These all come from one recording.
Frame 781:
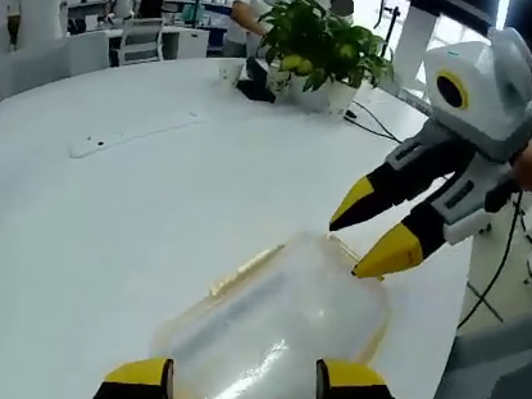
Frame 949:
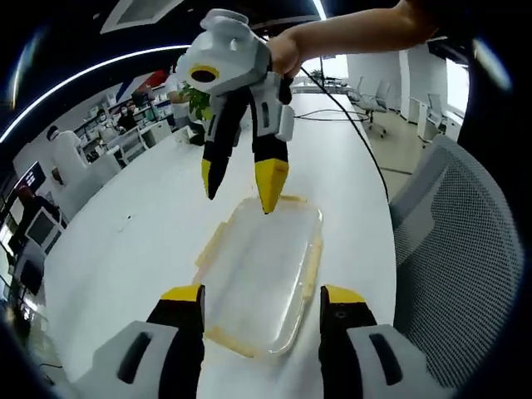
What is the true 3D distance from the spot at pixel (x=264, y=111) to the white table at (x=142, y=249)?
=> 0.333m
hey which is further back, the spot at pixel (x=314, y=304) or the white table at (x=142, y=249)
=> The white table at (x=142, y=249)
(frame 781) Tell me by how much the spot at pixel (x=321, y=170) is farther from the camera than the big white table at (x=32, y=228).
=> 0.238m
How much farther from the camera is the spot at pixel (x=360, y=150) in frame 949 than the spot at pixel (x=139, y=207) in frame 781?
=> 0.135m
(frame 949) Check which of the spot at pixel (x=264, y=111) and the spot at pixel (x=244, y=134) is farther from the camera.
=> The spot at pixel (x=244, y=134)
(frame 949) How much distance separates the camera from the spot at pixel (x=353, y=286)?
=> 0.183m
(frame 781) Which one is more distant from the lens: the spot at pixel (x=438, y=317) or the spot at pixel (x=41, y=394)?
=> The spot at pixel (x=438, y=317)
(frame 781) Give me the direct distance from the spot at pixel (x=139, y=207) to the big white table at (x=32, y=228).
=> 0.143m
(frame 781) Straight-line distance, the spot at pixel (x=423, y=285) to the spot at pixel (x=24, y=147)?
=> 0.695m
